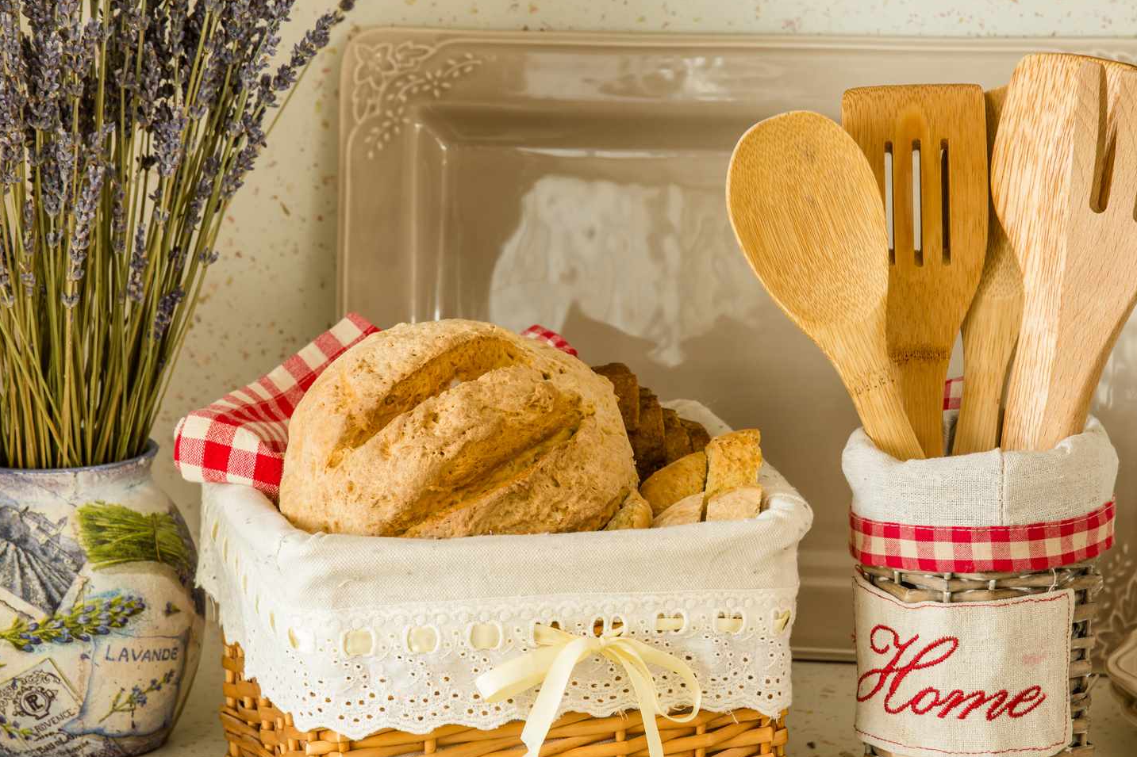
### If you measured the white lace fabric liner at x=488, y=608 with a tape, what would you get along its longest side? Measure in cm. Format: JSON
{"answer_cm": 22.6}

### Can you tell me which is farther away, the red and white checkered cloth at x=269, y=410 or the embossed ceramic platter at x=659, y=242? Format: JSON
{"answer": "embossed ceramic platter"}

